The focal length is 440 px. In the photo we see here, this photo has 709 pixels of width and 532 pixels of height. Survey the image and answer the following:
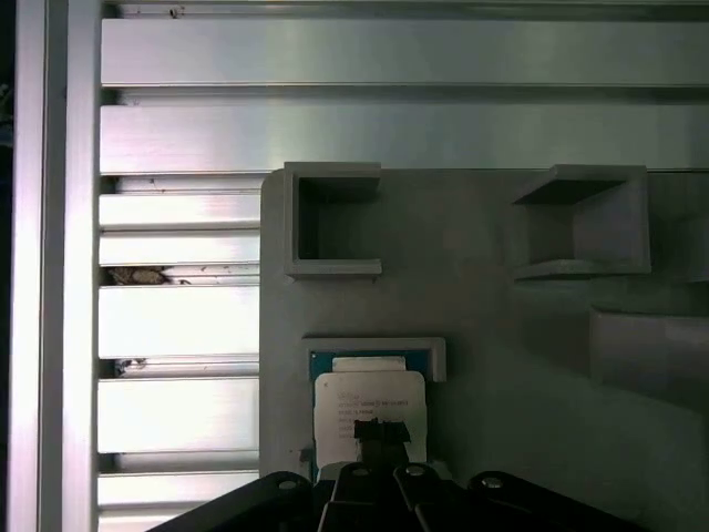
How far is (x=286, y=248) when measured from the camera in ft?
0.479

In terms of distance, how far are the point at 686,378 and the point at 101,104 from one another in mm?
250

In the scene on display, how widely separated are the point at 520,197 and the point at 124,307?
174 mm

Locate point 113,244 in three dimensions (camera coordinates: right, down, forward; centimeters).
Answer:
(-10.5, -1.2, 18.9)

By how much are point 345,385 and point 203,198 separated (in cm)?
10.0

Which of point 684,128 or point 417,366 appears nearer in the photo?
point 417,366

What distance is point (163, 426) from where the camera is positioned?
18.5cm

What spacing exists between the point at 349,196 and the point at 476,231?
5.7cm

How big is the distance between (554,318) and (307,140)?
132mm

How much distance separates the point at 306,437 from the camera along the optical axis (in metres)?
0.177

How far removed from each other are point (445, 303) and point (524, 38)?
127mm

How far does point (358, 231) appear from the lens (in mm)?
187

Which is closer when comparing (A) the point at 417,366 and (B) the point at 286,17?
(A) the point at 417,366

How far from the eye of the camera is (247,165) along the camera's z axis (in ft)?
0.628

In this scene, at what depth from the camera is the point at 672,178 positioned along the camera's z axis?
194 millimetres

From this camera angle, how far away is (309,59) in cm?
19.5

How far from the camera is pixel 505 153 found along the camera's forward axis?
0.195 meters

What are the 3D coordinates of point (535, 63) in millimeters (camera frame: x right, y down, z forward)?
(83, -95, 199)

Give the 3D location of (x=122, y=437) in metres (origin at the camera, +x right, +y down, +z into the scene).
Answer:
(-0.098, 0.070, 0.184)

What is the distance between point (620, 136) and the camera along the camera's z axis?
0.650 feet
